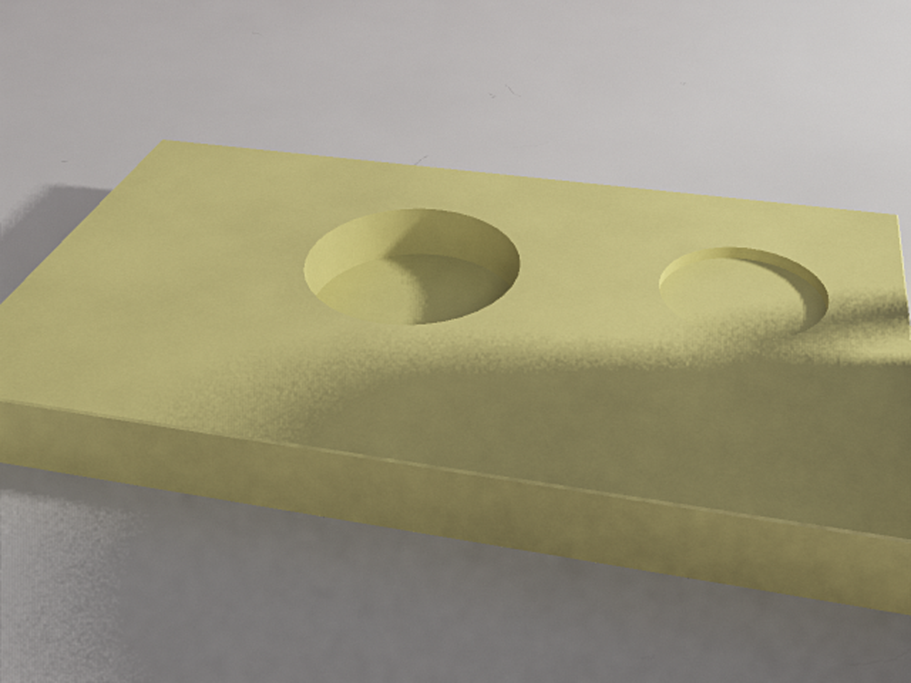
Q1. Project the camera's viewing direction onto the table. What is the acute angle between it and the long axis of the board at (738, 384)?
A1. about 76°

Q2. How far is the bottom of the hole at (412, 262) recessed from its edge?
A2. about 0.6 in

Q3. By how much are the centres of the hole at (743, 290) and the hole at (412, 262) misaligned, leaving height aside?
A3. about 3.2 in

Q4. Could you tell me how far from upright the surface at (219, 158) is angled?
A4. about 90°

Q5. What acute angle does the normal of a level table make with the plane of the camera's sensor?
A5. about 36°

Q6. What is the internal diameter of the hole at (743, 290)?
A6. about 1.6 in

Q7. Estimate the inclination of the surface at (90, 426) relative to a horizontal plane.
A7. about 90°

